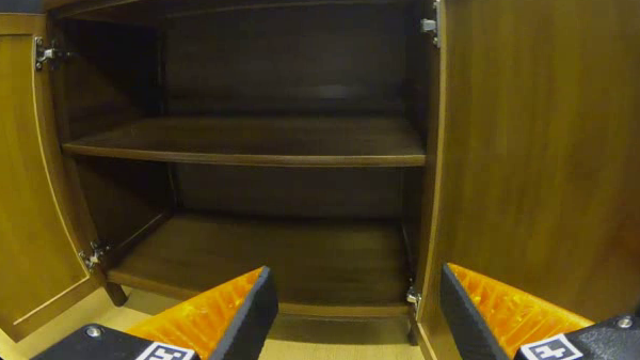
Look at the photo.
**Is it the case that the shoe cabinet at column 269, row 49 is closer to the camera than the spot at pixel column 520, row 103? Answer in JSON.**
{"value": false}

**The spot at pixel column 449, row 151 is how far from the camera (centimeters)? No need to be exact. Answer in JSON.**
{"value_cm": 31}

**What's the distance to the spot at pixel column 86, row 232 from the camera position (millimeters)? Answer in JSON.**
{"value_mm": 503}

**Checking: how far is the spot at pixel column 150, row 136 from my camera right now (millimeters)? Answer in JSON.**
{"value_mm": 497}

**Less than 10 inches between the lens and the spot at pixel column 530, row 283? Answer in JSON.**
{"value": true}

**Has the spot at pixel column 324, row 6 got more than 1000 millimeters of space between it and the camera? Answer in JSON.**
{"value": false}

